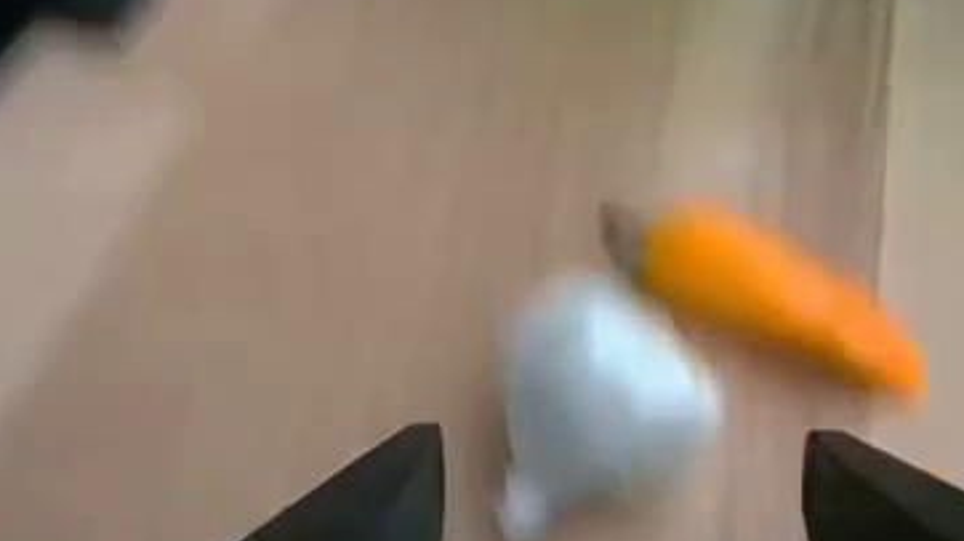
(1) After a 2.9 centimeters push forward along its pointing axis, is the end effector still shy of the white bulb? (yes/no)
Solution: No
